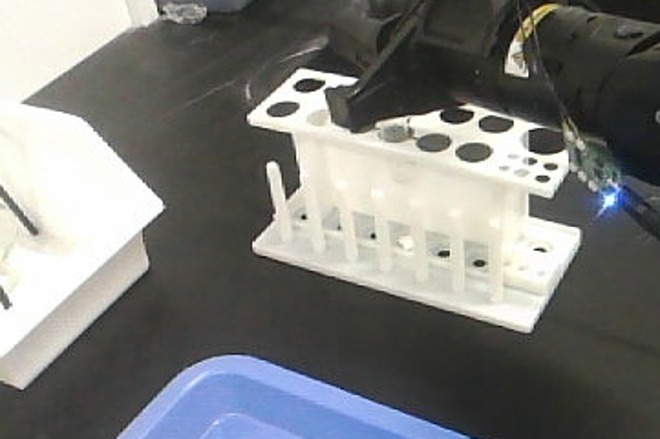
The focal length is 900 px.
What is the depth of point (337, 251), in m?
0.624
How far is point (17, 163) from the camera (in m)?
0.638
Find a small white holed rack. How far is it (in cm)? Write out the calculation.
Pixel: (408, 207)
Endpoints: (298, 163), (578, 242)
Size in the image = sqrt((578 - 298)**2 + (242 - 163)**2) = 291 px
Real size ~ 20.1 cm
Depth = focal length * real size / size in the image = 900 * 20.1 / 291 = 62.2 cm
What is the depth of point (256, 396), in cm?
53.2
